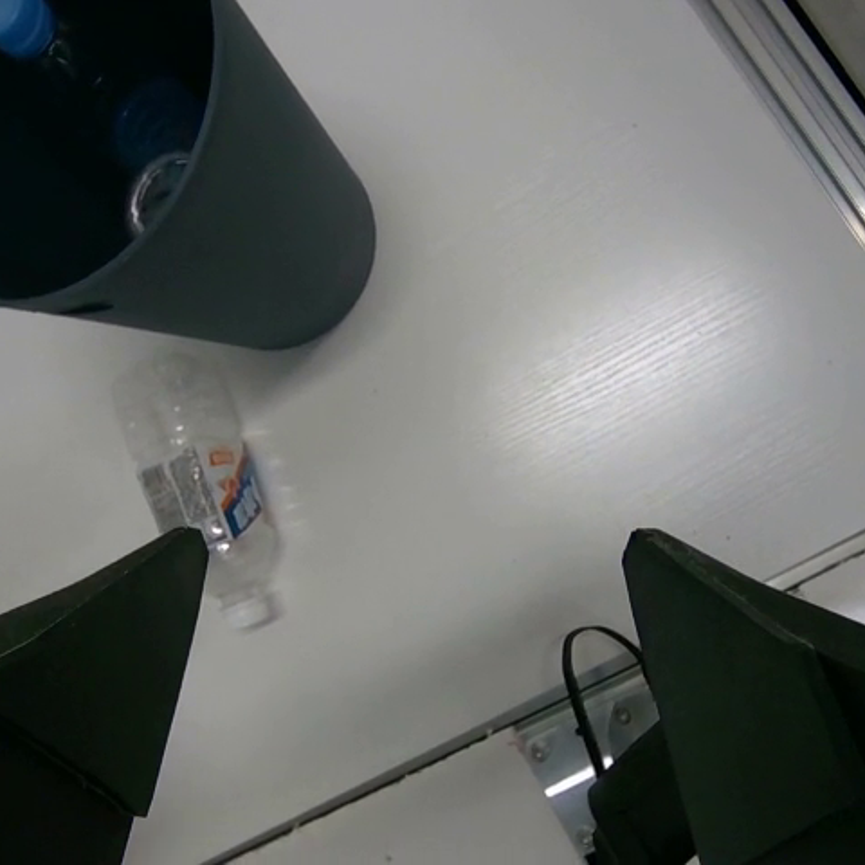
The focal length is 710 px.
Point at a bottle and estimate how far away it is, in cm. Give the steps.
Pixel: (179, 418)
Edges: (156, 355), (247, 627)
Size in pixels = √((247 − 156)² + (627 − 355)²) = 287 px
Physical size ≈ 22.0 cm
Depth = focal length × physical size / size in pixels = 710 × 22.0 / 287 = 54.4 cm
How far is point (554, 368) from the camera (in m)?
0.474
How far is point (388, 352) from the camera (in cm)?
50.3
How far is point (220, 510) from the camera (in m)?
0.471
